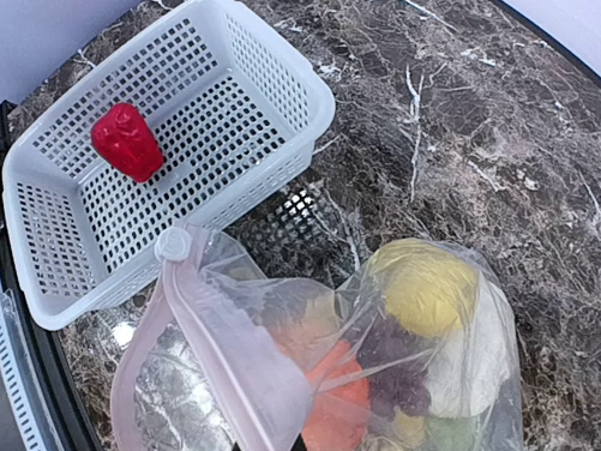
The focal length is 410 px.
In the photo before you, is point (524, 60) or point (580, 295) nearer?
point (580, 295)

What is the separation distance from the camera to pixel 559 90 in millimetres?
391

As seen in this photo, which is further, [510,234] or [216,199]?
[510,234]

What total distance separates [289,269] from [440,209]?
0.16 m

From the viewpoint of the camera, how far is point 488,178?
15.00 inches

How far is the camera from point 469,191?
1.254ft

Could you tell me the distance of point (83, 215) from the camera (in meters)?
0.48

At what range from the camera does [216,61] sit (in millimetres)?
486

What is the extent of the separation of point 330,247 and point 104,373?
28.5 centimetres

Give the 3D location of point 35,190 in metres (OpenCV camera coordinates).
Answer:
(-0.324, -0.042, 0.430)

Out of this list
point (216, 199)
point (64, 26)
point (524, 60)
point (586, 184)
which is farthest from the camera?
point (64, 26)

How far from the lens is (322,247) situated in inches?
15.68

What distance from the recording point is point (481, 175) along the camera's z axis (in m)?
0.38

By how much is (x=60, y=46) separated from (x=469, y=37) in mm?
697

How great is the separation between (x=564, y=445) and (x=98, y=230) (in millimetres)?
553

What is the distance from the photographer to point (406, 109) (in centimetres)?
42.7

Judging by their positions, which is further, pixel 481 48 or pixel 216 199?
pixel 481 48

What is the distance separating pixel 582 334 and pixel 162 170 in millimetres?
485

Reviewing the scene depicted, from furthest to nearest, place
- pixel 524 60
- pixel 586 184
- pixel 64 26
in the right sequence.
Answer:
pixel 64 26 > pixel 524 60 > pixel 586 184

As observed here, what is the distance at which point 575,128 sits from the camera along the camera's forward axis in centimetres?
37.3

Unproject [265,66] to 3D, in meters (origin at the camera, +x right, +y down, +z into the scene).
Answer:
(-0.035, -0.166, 0.406)

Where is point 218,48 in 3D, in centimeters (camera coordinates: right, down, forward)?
(-9.9, -21.9, 47.0)

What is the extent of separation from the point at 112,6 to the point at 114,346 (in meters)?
0.60
